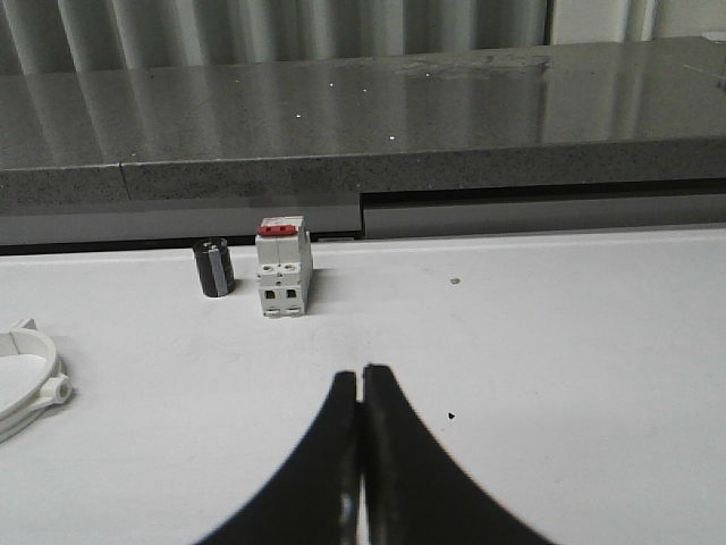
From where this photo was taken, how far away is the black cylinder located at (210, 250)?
480 mm
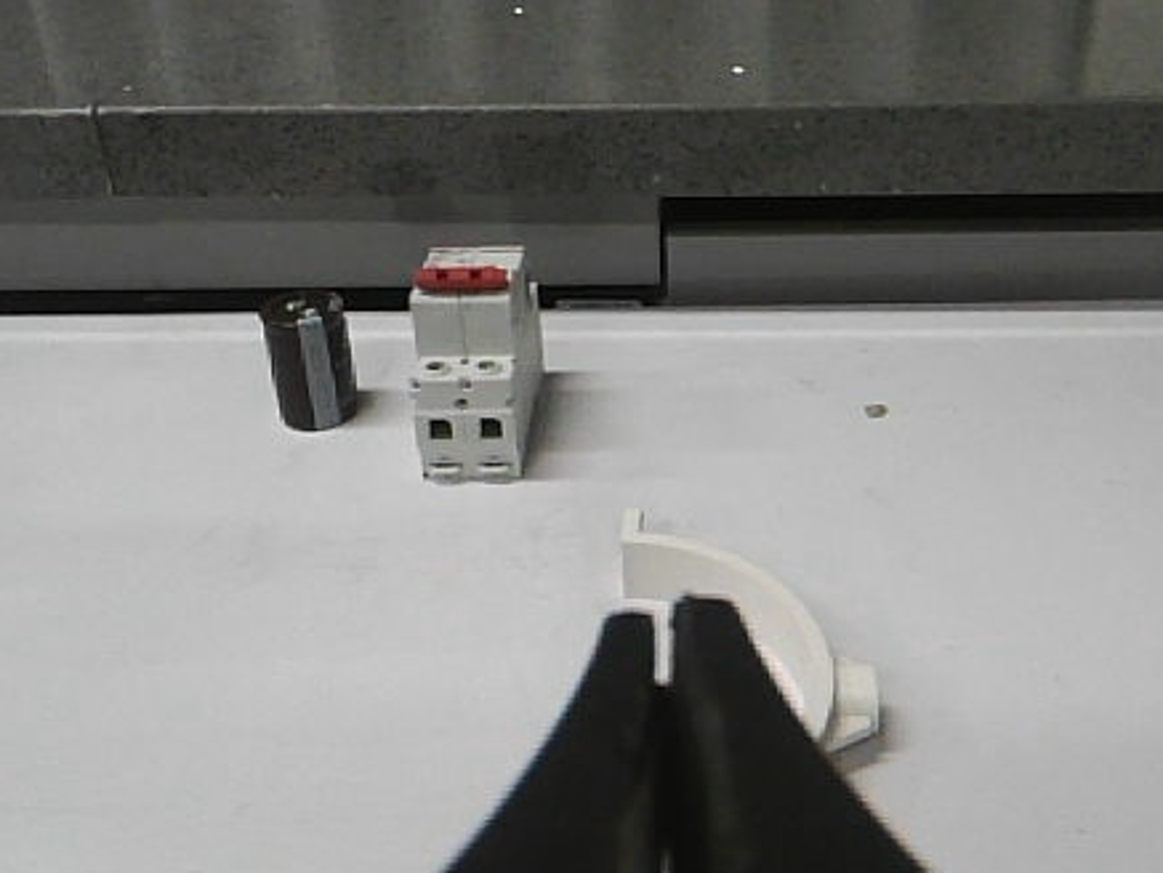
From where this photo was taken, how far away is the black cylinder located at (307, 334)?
478 mm
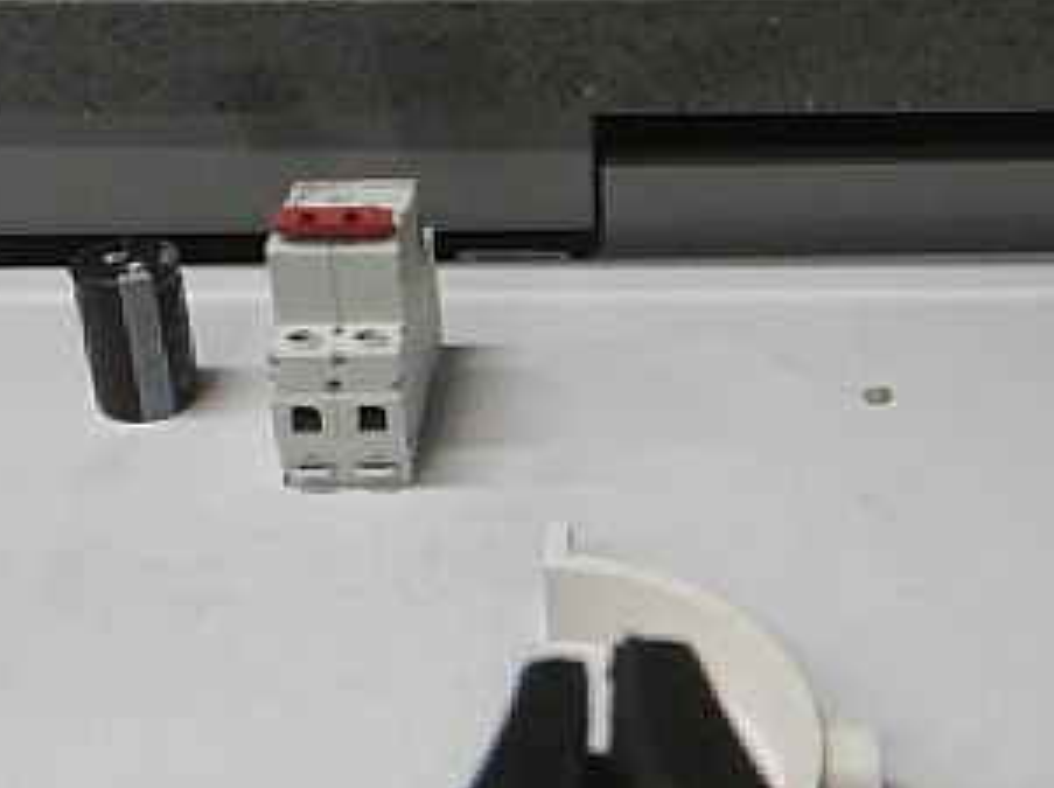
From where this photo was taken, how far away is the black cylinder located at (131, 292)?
479 mm
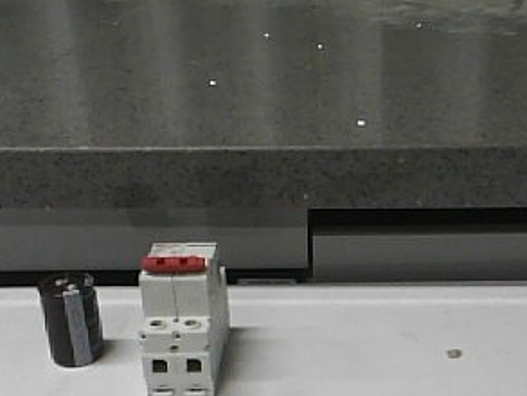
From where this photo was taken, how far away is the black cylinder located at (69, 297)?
477 mm
